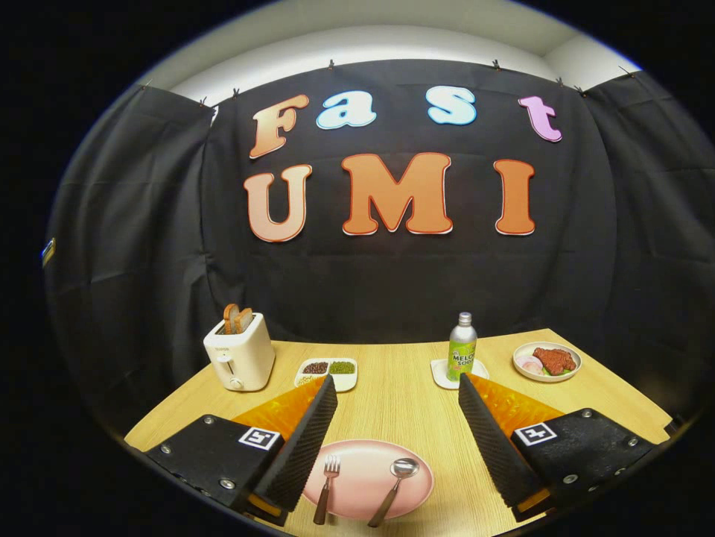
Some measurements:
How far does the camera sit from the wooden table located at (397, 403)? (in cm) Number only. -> 42.6
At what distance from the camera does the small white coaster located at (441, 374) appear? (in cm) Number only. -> 49.9
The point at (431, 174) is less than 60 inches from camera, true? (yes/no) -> yes
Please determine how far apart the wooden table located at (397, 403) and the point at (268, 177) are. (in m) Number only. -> 0.893
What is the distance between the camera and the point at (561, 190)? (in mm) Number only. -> 599
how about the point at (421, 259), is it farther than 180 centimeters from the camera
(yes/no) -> no
